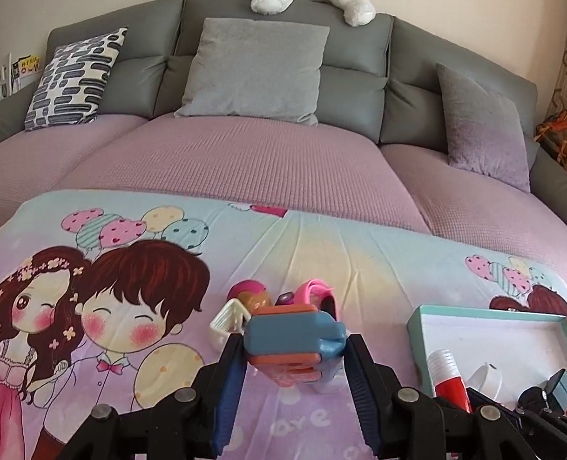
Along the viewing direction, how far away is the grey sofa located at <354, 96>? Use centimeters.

85.7 centimeters

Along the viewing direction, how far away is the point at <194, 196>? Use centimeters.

42.6 centimeters

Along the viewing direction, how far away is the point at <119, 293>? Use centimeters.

24.7 centimeters

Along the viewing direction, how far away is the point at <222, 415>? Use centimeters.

6.9 centimeters

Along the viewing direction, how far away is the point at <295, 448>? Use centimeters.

16.4 centimeters

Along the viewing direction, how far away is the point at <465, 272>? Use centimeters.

34.8 centimeters

